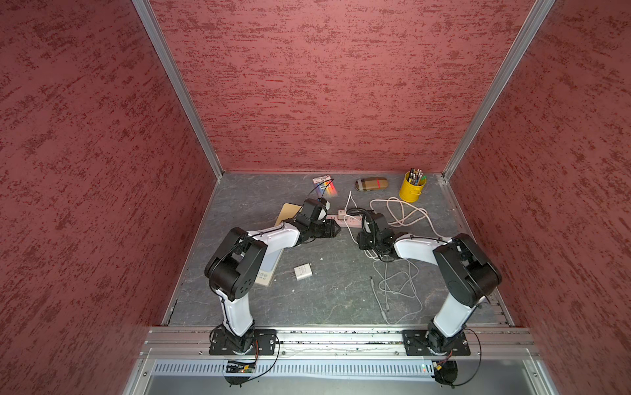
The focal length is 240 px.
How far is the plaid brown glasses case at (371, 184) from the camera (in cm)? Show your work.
Edges: (354, 184), (388, 184)
True span: about 16.7 cm
Apparent span = 388 - 354 = 34 px
Depth = focal length * true span / apparent span = 240 * 16.7 / 34 = 117.9 cm
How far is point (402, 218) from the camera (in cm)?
105.7
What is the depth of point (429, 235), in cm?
100.8
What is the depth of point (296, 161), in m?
1.219
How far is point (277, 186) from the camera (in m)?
1.180
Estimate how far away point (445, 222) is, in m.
1.051
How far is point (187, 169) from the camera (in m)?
0.985
